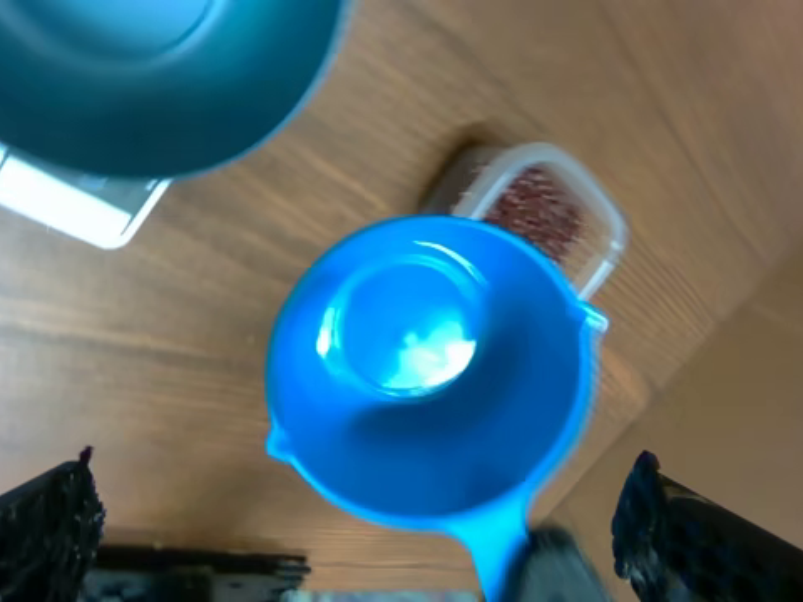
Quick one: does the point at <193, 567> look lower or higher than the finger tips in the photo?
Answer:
In the photo, the point at <193, 567> appears lower than the finger tips.
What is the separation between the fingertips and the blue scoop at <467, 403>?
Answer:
The gap from the gripper tips to the blue scoop at <467, 403> is around 0.087 meters.
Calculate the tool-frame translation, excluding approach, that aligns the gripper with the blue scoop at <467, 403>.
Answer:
The sideways and vertical offset from the gripper's axis to the blue scoop at <467, 403> is 0.033 meters to the right and 0.035 meters down.
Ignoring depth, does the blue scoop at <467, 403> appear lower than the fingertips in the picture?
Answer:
No.
